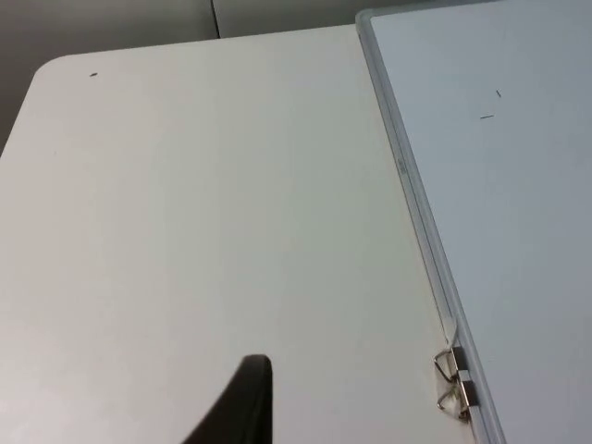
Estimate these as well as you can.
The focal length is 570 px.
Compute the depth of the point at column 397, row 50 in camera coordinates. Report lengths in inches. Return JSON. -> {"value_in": 26.7}
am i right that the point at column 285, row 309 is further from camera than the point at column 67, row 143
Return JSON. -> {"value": false}
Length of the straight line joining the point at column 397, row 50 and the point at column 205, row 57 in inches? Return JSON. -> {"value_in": 9.3}
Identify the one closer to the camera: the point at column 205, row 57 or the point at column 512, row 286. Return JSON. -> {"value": "point at column 512, row 286"}
